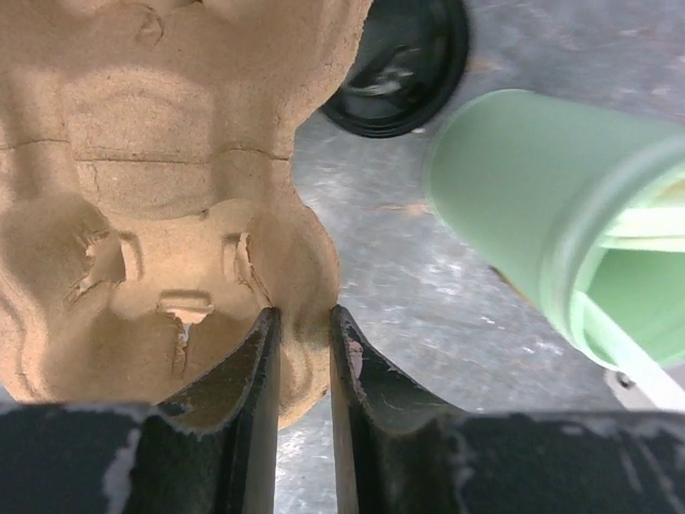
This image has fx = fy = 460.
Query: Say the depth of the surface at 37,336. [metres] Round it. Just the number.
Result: 0.13
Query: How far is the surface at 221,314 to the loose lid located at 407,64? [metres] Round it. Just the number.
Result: 0.18
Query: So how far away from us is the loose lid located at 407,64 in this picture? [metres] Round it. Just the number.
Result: 0.26
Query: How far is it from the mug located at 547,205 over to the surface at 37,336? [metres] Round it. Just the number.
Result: 0.20
